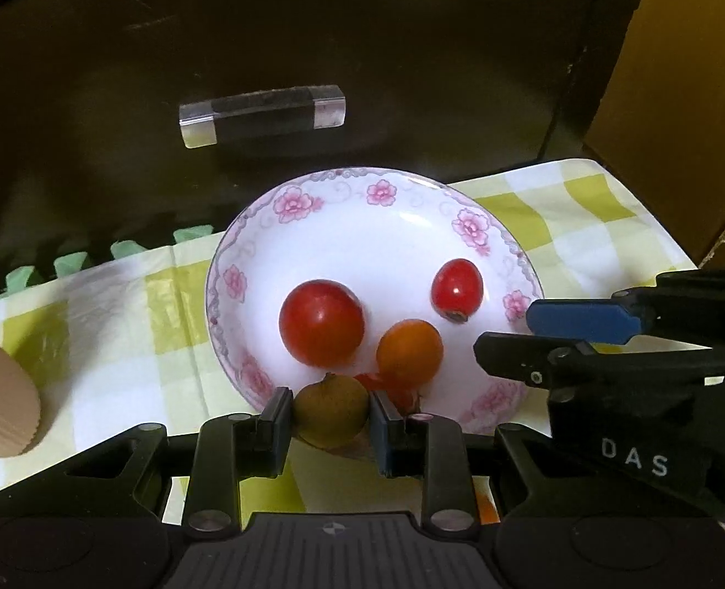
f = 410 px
Relative to the camera, is the spot at pixel (230, 333) nearer than the spot at pixel (331, 209)?
A: No
B: Yes
Answer: B
Does the camera see the spot at pixel (443, 538) at a greater distance than the spot at pixel (298, 370)?
A: Yes
B: No
Answer: B
In this picture, how far from the camera is the spot at pixel (365, 104)?
A: 1 inch
B: 2 inches
C: 5 inches
D: 9 inches
Answer: D
What is the range offset of the spot at pixel (257, 141) behind the spot at pixel (69, 133), in inches? Round it.
Answer: 2 inches
Estimate the distance that separates the spot at pixel (230, 333) and the spot at pixel (257, 141).
A: 5 inches
B: 3 inches
Answer: A
